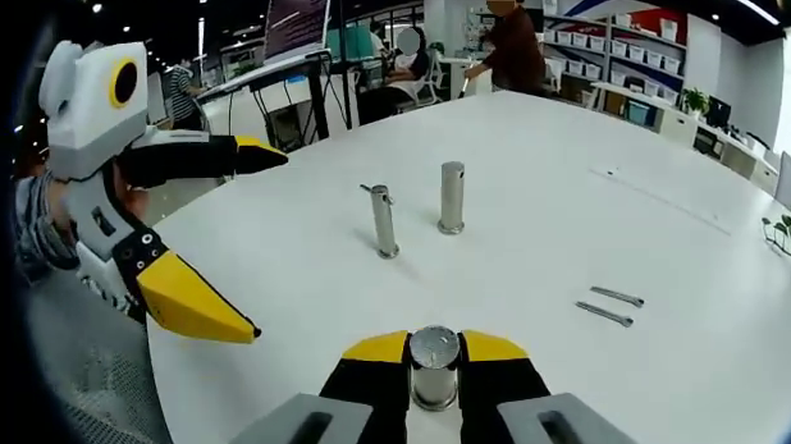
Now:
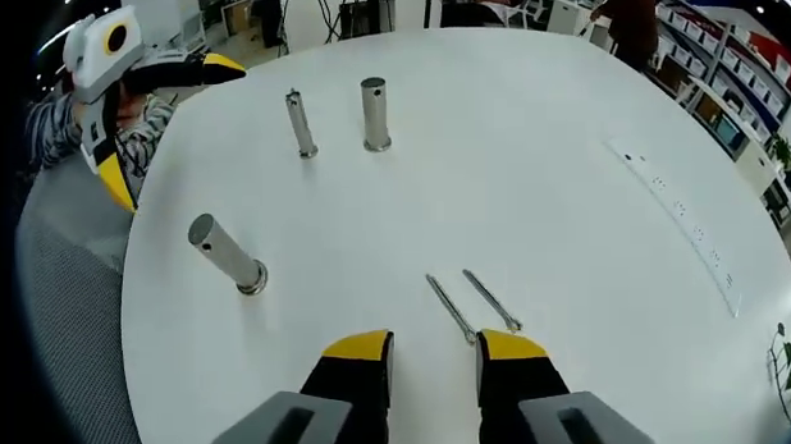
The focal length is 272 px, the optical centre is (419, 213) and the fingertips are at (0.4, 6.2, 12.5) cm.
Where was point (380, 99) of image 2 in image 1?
[461, 181]
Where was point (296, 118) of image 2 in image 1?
[381, 214]
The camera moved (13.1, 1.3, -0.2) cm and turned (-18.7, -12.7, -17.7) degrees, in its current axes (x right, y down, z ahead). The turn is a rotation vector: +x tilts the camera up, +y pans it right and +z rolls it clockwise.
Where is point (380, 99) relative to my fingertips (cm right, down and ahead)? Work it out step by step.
In image 1: (461, 181)
Lens distortion: small
With the camera's turn undone = (461, 181) rotated by (18.7, 12.7, 17.7) degrees = (557, 107)
Disparity in x = 557 - 380 = 177 px
Pixels from centre = 557 - 419 = 138 px
Depth = (focal length · move right - pixels from centre · move ahead) / disparity = (272 · 13.1 - 138 · (-0.2)) / 177 = (3563.2 - (-27.6)) / 177 = 3590.8 / 177 = 20.3 cm
Right of the camera ≈ -3.1 cm
Down from the camera ≈ -9.2 cm
Offset = (right, down, depth) - fingertips = (-3.1, -9.2, 20.3) - (0.4, 6.2, 12.5) = (-3.5, -15.4, 7.8) cm
Between the fingers? no
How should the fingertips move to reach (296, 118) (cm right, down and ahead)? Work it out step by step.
In image 1: (381, 214)
Lens distortion: too large to triangulate
Depth by eye ≈ 19.7 cm
Right of the camera ≈ -10.1 cm
Down from the camera ≈ -7.8 cm
Offset = (right, down, depth) - fingertips = (-10.1, -7.8, 19.7) - (0.4, 6.2, 12.5) = (-10.5, -14.0, 7.2) cm
Between the fingers? no
